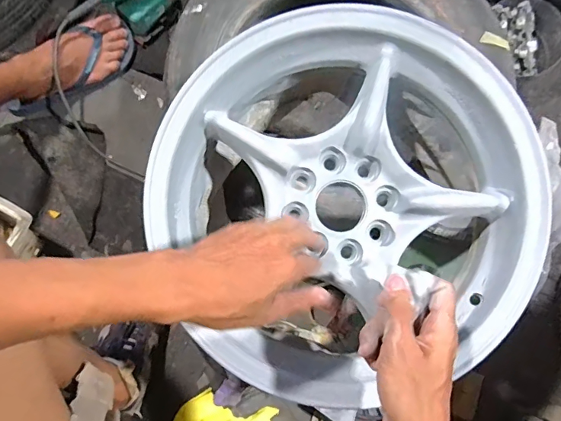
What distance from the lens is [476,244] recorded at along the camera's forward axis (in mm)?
513

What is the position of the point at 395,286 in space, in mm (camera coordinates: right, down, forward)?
(96, 66, 373)

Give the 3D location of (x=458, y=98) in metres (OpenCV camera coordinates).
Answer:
(0.192, -0.120, 0.503)

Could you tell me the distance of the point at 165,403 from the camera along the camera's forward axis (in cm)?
67.6

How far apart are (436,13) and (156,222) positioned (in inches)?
22.57

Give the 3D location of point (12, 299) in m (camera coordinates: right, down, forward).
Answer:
(-0.167, 0.056, 0.254)

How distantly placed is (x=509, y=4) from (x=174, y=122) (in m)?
0.683

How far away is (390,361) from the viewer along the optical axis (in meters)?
0.343

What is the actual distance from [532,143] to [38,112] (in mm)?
802

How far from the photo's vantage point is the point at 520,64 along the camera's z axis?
811mm

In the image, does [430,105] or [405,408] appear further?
[430,105]

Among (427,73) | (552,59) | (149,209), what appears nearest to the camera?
(149,209)

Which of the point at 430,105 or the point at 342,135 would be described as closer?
the point at 342,135

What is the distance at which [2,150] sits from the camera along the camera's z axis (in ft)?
2.568

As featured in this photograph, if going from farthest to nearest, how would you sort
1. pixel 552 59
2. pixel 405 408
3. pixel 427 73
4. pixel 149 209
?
pixel 552 59
pixel 427 73
pixel 149 209
pixel 405 408

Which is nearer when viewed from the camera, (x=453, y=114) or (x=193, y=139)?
(x=193, y=139)

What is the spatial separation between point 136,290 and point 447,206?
0.320 meters

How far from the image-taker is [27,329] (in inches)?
10.26

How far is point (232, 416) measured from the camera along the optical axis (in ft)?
2.254

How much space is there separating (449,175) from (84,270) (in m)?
0.443

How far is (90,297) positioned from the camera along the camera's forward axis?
0.901 ft

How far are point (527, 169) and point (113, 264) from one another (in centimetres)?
41.7

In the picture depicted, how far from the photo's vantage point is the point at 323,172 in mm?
488
